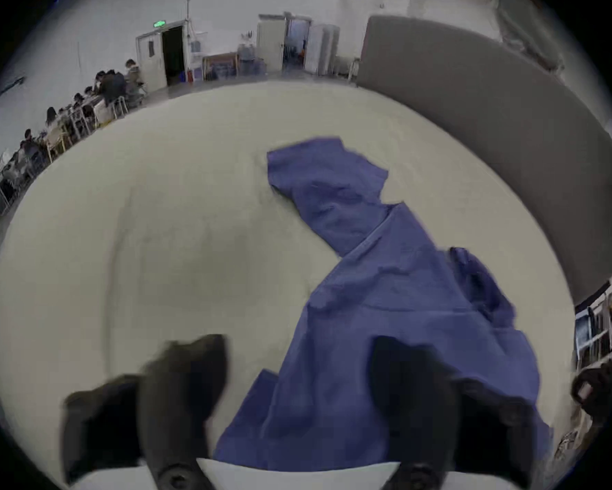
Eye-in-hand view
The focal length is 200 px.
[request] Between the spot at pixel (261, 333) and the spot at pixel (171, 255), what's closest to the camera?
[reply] The spot at pixel (261, 333).
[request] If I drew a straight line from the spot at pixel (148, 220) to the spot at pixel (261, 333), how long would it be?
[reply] 184 millimeters.
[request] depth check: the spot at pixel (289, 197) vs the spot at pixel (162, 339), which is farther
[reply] The spot at pixel (289, 197).
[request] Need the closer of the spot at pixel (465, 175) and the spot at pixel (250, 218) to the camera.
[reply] The spot at pixel (250, 218).
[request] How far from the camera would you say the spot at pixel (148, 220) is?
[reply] 178 millimeters.
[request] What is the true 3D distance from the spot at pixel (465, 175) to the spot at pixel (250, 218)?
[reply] 474 millimeters.
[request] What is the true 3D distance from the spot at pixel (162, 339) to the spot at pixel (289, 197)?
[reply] 186 millimeters.
